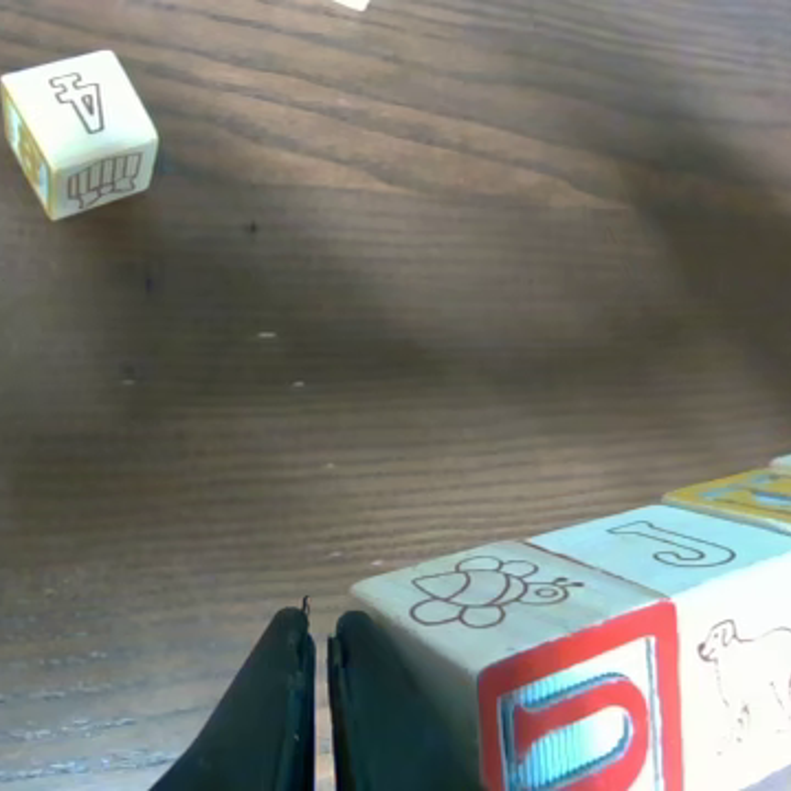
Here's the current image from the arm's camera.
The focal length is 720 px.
The straight-line distance between the cube @ 78,135 and the red-faced block @ 572,704 is 16.9 centimetres.
The true width of the cube @ 78,135 is 3.9 centimetres.
The image puts the red-faced block @ 572,704 at a depth of 8.1 centimetres.
